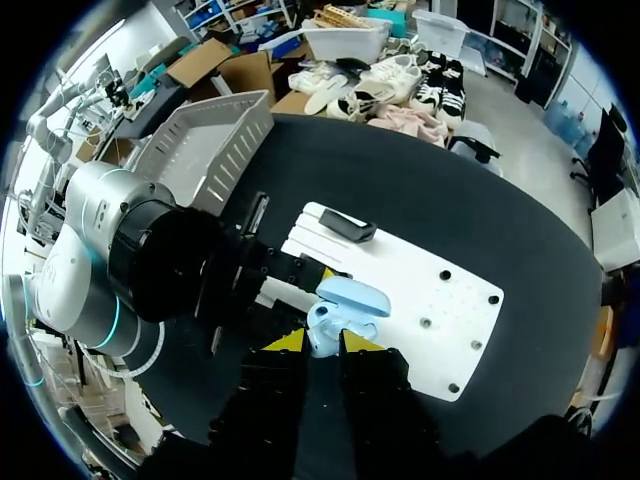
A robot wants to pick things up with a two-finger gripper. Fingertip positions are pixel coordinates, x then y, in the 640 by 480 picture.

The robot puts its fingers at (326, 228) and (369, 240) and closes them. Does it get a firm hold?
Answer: No

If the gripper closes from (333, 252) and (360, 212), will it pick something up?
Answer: Yes

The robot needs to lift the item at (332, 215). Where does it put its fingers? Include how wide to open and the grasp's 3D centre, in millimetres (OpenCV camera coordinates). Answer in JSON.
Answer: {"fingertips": [[340, 247], [355, 216]], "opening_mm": 43, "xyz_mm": [28, -23, 254]}

